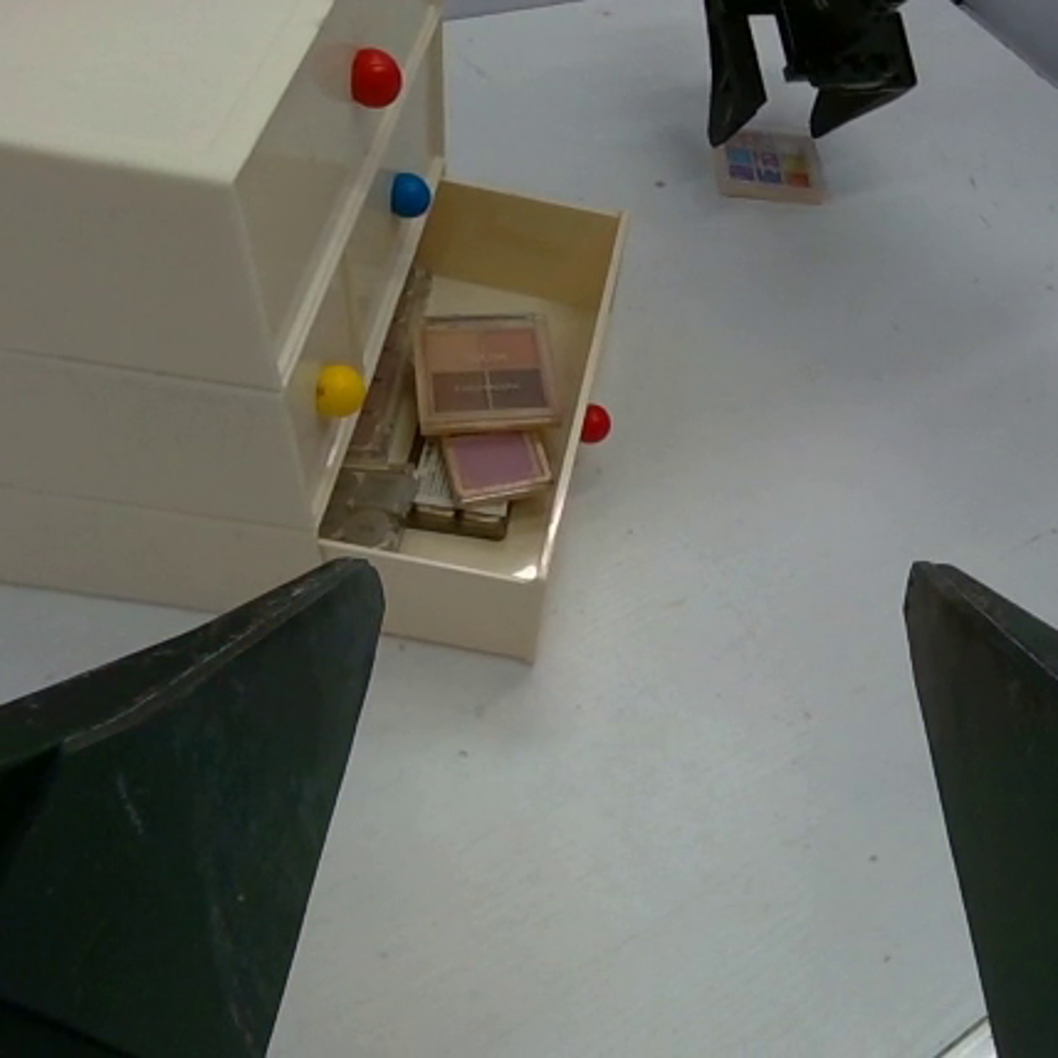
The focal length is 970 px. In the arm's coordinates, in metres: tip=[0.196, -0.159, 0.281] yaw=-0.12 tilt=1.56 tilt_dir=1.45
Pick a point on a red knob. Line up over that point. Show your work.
Red knob: at (376, 75)
Where the gripper would land: (526, 965)
Error right in the image ≈ -0.088 m
Error up in the image ≈ 0.227 m
Image right, in the arm's axes = (cos(yaw), sin(yaw)) = (cos(-0.12), sin(-0.12)) = (0.993, -0.120)
Image up, in the arm's axes = (-sin(yaw), cos(yaw)) = (0.120, 0.993)
Move = error right × image right + error up × image up = -0.088 × (0.993, -0.120) + 0.227 × (0.120, 0.993) = (-0.060, 0.236) m
New position = tip + move = (0.196, -0.159) + (-0.060, 0.236) = (0.136, 0.077) m
Length of the move = √((-0.060)² + 0.236²) = 0.244 m
Lined up before the move (within 0.02 m)? 0.244 ≥ 0.02, so no
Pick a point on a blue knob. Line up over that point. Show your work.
Blue knob: at (409, 191)
Where the gripper would land: (526, 965)
Error right in the image ≈ -0.086 m
Error up in the image ≈ 0.270 m
Image right, in the arm's axes = (cos(yaw), sin(yaw)) = (cos(-0.12), sin(-0.12)) = (0.993, -0.120)
Image up, in the arm's axes = (-sin(yaw), cos(yaw)) = (0.120, 0.993)
Move = error right × image right + error up × image up = -0.086 × (0.993, -0.120) + 0.270 × (0.120, 0.993) = (-0.053, 0.278) m
New position = tip + move = (0.196, -0.159) + (-0.053, 0.278) = (0.143, 0.119) m
Length of the move = √((-0.053)² + 0.278²) = 0.283 m
Lined up before the move (within 0.02 m)? 0.283 ≥ 0.02, so no
